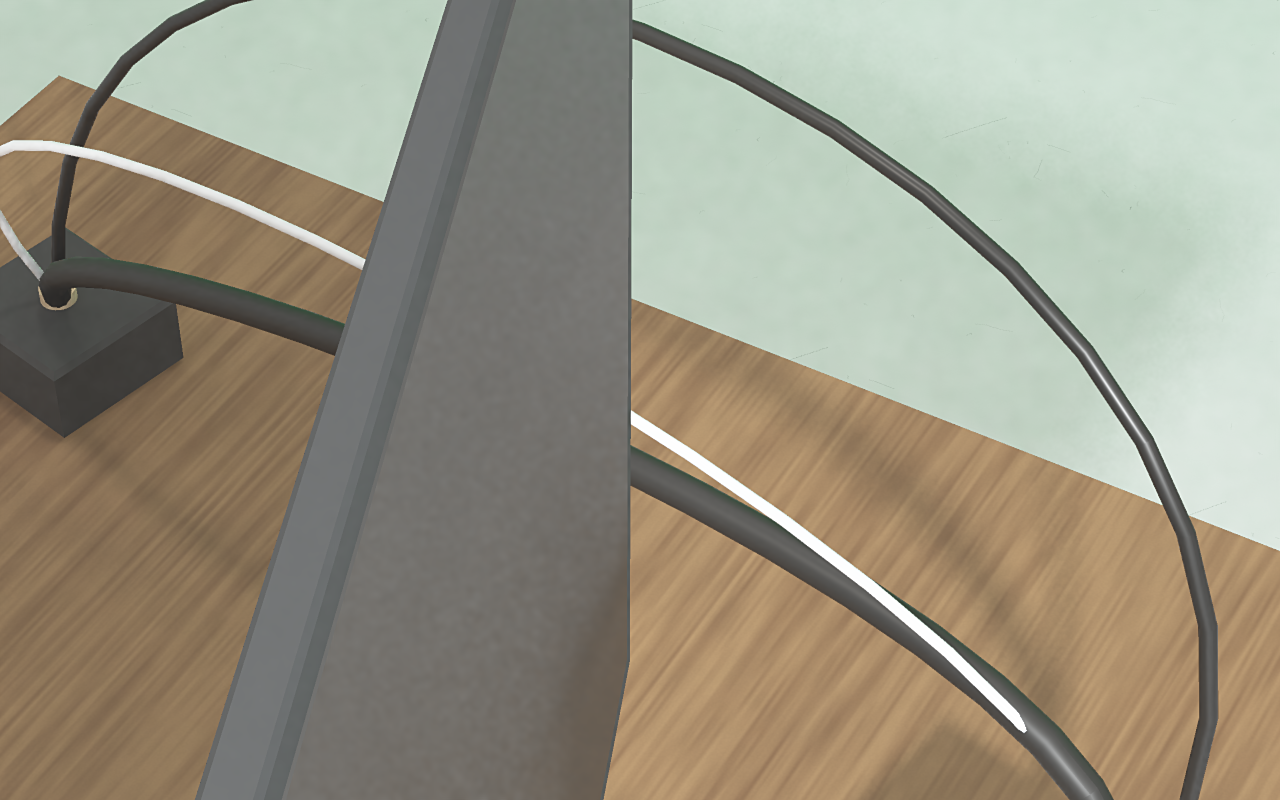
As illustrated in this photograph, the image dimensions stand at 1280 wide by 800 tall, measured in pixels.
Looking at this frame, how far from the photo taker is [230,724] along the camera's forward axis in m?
0.353

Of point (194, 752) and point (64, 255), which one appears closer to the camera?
point (194, 752)

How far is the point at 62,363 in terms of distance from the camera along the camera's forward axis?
101.7 cm

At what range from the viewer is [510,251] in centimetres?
49.5

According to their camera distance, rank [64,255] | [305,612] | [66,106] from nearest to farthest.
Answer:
[305,612] → [64,255] → [66,106]

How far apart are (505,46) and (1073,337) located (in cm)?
26.9

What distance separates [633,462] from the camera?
83.1 cm

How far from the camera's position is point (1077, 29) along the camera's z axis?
8.007 ft

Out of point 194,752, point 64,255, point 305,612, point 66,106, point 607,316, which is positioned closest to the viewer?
point 305,612

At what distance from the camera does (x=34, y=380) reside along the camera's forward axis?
1024 mm

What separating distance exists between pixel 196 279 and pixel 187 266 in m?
0.168

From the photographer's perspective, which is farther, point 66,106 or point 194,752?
point 66,106

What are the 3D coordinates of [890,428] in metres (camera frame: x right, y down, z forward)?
(0.088, 0.010, 1.040)

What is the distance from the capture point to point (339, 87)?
93.69 inches

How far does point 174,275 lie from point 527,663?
0.401 metres

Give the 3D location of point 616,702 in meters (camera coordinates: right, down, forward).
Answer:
(-0.006, 0.078, 0.759)

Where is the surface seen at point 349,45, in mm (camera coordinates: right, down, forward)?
(-237, -290, 2420)

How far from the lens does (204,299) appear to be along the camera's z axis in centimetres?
92.8

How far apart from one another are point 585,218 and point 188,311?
0.514 metres

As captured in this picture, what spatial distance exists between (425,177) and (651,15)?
6.708 ft

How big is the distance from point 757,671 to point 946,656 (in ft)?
0.593

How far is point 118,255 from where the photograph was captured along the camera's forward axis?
1.105 meters

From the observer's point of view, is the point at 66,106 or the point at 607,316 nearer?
the point at 607,316
